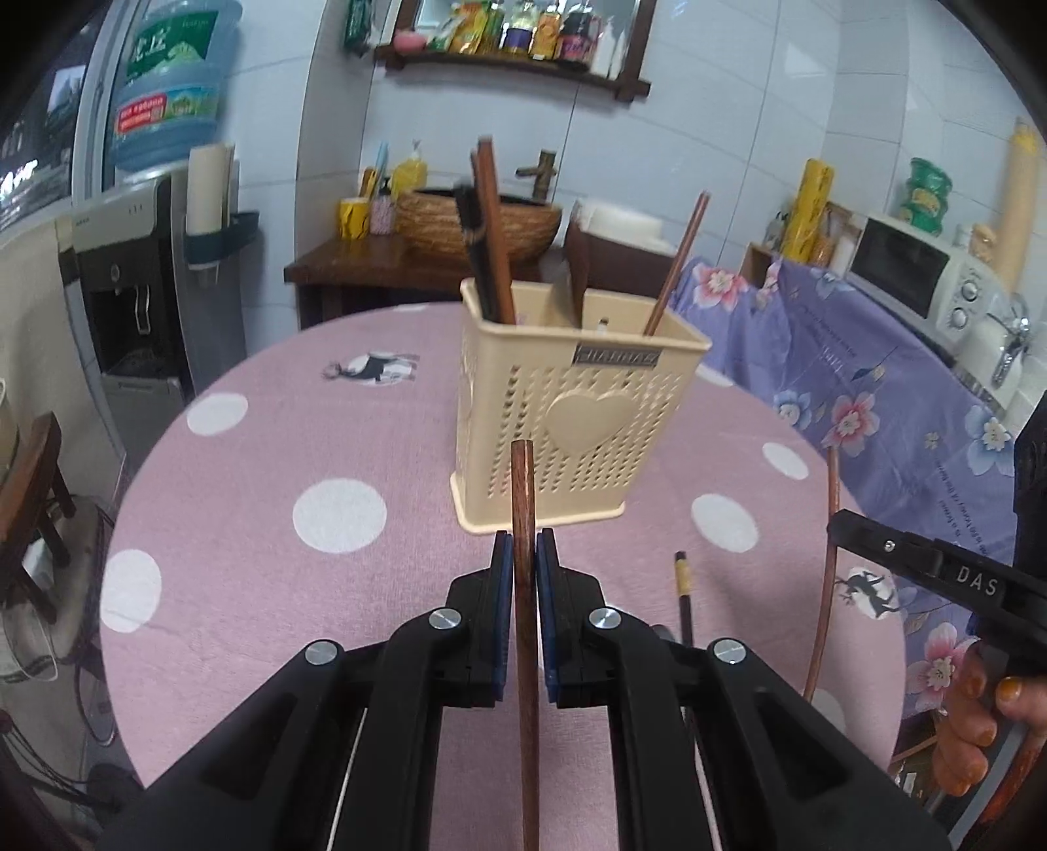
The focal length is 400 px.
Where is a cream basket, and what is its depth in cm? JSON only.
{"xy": [594, 394], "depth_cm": 22.0}
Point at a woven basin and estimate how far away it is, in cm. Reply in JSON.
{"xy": [426, 214], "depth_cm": 69.9}
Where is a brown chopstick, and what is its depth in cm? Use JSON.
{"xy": [819, 639], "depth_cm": 15.8}
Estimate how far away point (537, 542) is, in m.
0.114
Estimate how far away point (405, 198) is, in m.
0.715
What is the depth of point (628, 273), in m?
0.722
